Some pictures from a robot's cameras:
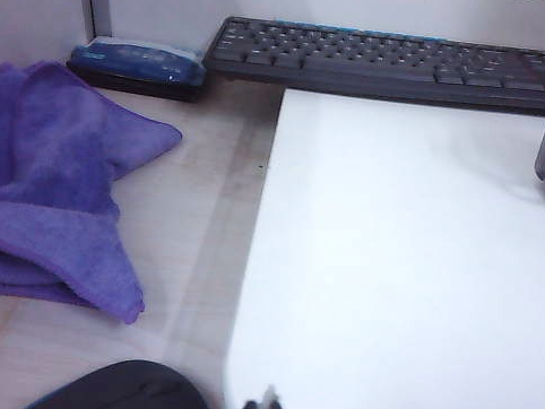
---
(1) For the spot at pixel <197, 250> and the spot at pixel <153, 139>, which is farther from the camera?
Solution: spot at pixel <153, 139>
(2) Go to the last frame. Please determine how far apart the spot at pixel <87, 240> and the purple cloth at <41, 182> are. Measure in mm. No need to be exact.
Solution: 62
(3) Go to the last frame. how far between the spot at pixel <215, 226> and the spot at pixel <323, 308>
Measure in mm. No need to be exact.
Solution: 154
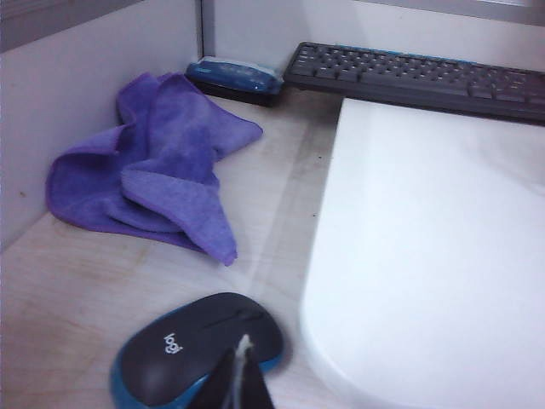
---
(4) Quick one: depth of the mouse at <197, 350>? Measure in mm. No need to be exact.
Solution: 204
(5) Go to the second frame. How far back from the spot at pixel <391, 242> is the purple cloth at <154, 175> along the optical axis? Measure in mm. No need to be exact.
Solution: 61
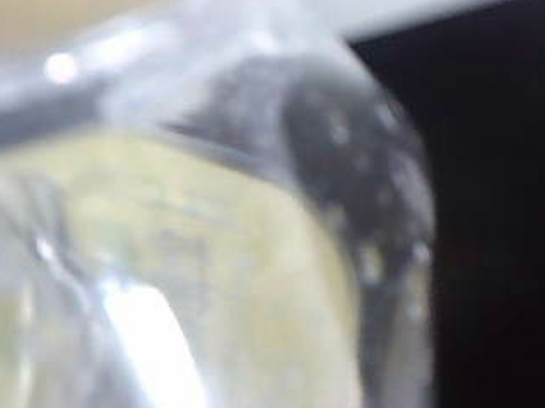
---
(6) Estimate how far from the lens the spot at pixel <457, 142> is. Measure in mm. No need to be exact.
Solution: 212
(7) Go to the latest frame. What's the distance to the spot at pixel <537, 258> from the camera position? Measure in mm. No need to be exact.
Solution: 205
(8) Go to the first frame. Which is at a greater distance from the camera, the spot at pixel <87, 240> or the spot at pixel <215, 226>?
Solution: spot at pixel <215, 226>
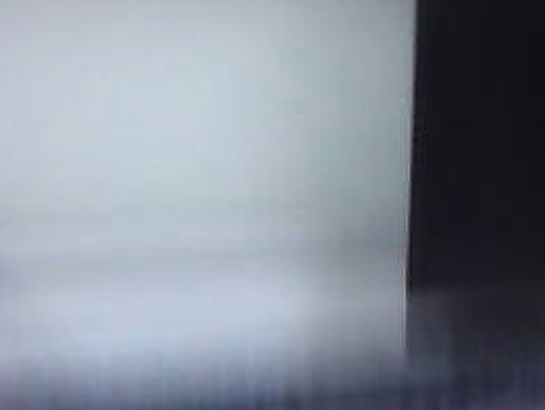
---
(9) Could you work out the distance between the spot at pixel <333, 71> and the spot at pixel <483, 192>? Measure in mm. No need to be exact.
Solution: 148
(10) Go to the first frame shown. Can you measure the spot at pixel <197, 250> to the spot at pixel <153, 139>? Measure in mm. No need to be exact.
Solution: 132
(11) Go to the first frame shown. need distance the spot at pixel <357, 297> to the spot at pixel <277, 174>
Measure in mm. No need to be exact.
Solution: 113
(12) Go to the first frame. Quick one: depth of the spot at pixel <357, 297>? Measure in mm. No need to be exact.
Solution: 242
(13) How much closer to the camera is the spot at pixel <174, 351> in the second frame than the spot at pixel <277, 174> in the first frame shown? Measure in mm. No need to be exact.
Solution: 126
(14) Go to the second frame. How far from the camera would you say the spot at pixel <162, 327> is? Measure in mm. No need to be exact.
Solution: 212
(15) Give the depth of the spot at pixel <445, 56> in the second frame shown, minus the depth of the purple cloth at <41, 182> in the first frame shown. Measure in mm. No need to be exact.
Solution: 182
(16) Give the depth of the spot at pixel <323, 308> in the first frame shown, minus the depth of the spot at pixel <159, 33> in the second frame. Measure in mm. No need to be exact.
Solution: -218
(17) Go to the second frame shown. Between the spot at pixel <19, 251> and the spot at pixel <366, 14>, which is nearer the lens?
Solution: spot at pixel <19, 251>
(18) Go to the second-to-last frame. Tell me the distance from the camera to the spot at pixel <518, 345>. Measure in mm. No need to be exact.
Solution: 206
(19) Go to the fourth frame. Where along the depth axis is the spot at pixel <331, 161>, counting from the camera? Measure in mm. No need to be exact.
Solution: 712
